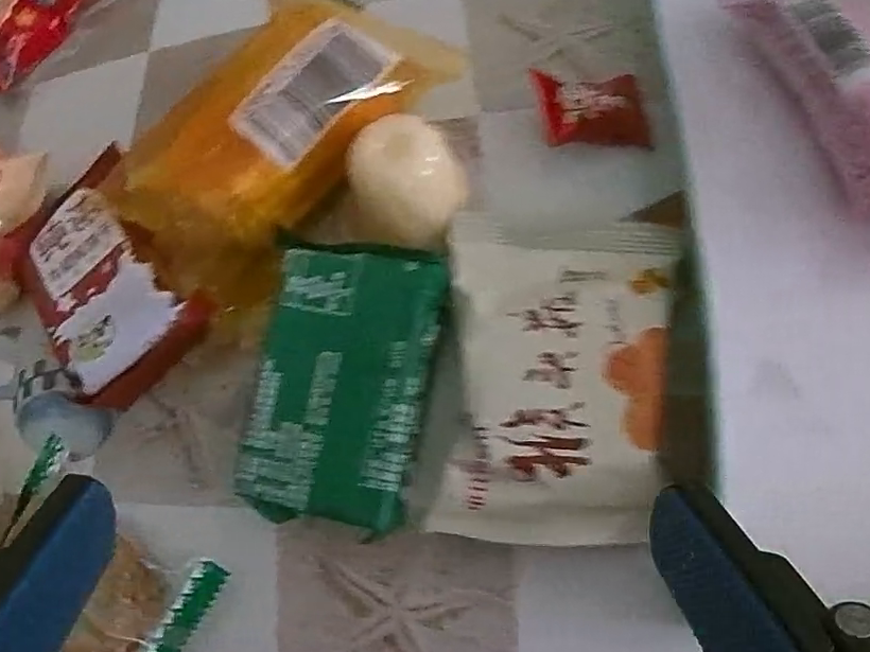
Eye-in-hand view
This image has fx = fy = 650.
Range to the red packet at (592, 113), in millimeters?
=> The red packet at (592, 113) sits 184 millimeters from the camera.
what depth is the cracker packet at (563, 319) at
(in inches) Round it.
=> From where the picture was taken, the cracker packet at (563, 319) is about 6 inches away.
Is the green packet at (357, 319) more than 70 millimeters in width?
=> Nope.
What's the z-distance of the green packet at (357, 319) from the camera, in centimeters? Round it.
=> The range from the camera to the green packet at (357, 319) is 17 centimeters.
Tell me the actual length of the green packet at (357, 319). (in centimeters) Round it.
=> Taking its longest dimension, the green packet at (357, 319) measures about 7 centimeters.
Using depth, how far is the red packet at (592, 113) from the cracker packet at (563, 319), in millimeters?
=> The 3D distance between the red packet at (592, 113) and the cracker packet at (563, 319) comes to 67 millimeters.
